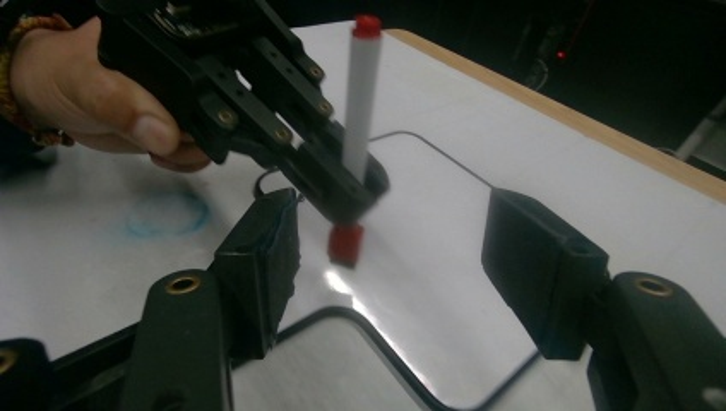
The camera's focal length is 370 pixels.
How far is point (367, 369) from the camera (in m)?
0.177
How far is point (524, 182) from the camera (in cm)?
31.2
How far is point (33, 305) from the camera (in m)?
0.181
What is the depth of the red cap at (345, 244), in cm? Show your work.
True size ≈ 1.4 cm
Edge pixels: (329, 241), (358, 247)
Size in the image = √((358 - 329)² + (247 - 241)²) = 30 px
Depth = focal length · true size / size in the image = 370 · 1.4 / 30 = 17.3 cm
